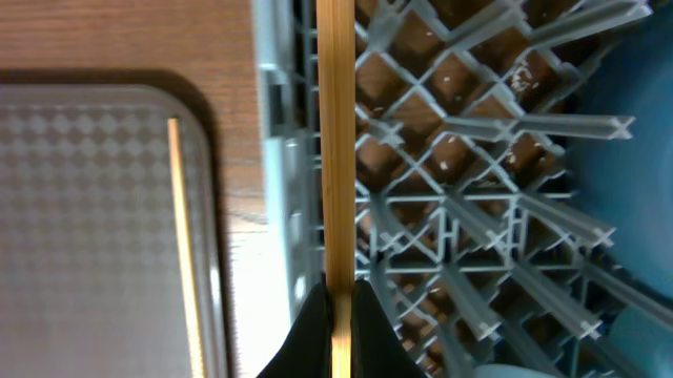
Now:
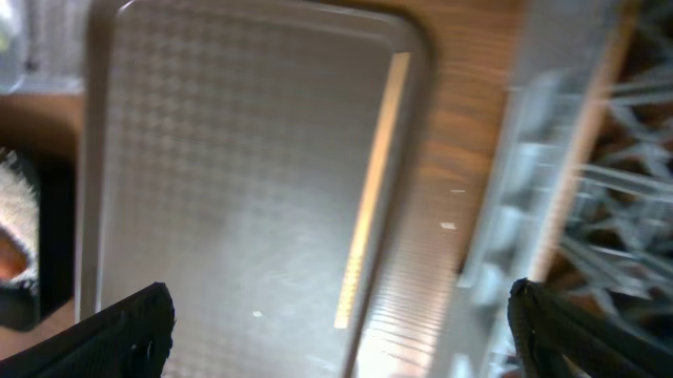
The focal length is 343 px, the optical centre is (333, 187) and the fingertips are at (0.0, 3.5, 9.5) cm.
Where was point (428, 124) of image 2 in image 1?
[223, 180]
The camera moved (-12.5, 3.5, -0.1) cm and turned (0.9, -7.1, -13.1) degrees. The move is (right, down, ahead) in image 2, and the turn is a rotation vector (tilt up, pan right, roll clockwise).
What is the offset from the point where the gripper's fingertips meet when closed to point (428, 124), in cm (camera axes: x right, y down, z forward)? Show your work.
Match in image 1: (223, 180)
Lens distortion: small
Corrected for the turn = (223, 180) rotated by (-0.9, 7.1, 13.1) degrees = (272, 166)
Parallax in x = 272 − 428 = -156 px
Pixels from centre = 272 − 333 = -61 px
Depth = (focal length × move right − pixels from centre × move ahead) / parallax = (343 × (-12.5) − (-61) × (-0.1)) / (-156) = (-4287.5 − 6.1) / (-156) = -4293.6 / (-156) = 27.5 cm
Right of the camera = (x − centre x) × depth / focal length = (428 − 333) × 27.5 / 343 = 7.6 cm
Down from the camera = (y − centre y) × depth / focal length = (124 − 187) × 27.5 / 343 = -5.1 cm
From the fingertips = (right, down, depth) − fingertips = (7.6, -5.1, 27.5) − (0.0, 3.5, 9.5) = (7.6, -8.6, 18.0) cm
If I closed now, would that point be between the fingertips? no
